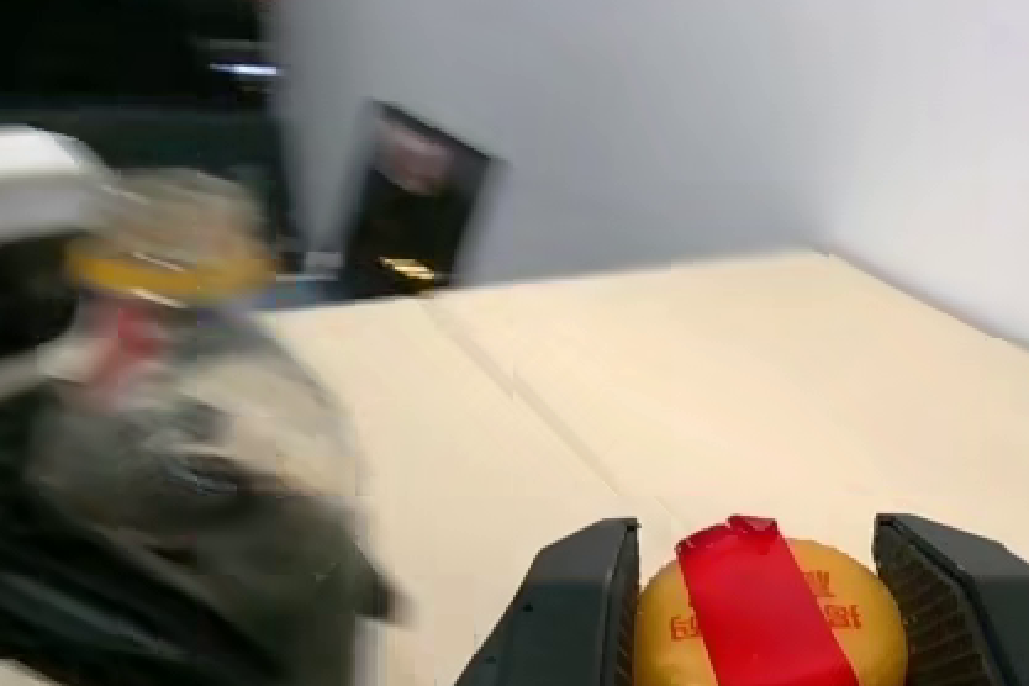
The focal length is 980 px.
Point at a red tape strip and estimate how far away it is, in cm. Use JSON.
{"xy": [783, 672], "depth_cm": 8.0}
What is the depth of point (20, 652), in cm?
17.3
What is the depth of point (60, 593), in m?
0.169
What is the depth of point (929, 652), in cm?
8.1
